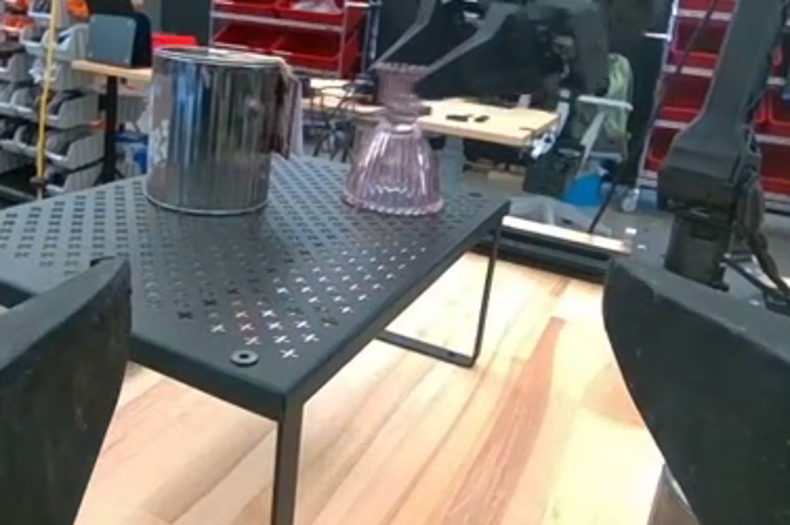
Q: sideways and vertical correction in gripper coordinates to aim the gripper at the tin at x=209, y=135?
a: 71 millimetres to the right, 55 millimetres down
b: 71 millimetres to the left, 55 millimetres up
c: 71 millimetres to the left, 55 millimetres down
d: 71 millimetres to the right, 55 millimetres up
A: c
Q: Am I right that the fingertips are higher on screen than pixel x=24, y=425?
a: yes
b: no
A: a
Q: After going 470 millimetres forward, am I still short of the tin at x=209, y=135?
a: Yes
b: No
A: b
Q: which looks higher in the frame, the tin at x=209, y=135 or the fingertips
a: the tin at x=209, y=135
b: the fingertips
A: a
